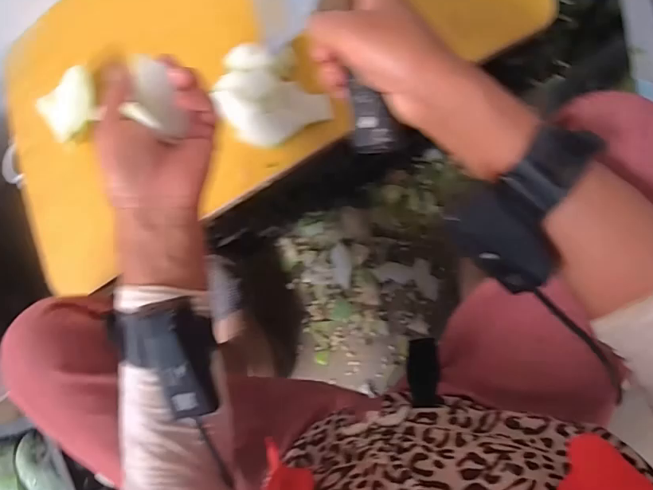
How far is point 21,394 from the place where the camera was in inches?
12.78

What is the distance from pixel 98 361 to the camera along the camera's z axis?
31.8cm

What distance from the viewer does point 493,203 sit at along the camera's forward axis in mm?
251

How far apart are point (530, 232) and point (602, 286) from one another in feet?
0.202

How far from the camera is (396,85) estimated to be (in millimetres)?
260

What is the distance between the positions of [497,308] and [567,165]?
6.64 inches

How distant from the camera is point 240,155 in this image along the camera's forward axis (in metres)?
0.428

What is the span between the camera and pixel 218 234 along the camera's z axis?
694 mm

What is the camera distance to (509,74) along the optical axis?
58.2cm

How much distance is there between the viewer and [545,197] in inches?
9.89

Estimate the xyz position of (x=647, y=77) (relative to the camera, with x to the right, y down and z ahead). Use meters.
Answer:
(0.340, -0.177, 0.415)

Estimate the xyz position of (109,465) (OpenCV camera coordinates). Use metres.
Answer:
(-0.172, 0.174, 0.332)

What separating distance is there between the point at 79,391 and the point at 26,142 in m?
0.354

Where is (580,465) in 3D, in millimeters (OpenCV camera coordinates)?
(128, 112, 205)

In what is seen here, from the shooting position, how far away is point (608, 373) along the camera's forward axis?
32.6cm
